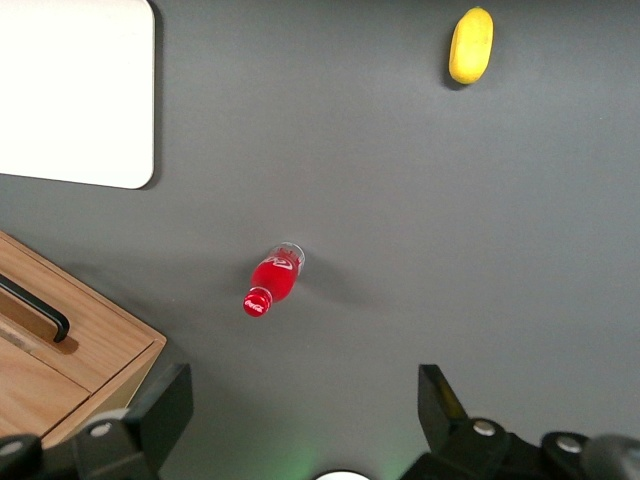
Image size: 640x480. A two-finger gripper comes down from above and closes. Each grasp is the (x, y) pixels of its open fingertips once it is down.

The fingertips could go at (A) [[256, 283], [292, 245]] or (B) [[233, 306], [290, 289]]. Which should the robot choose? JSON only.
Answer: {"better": "B", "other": "finger_hits_object"}

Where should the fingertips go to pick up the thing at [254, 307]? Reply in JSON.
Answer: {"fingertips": [[242, 285], [279, 308]]}

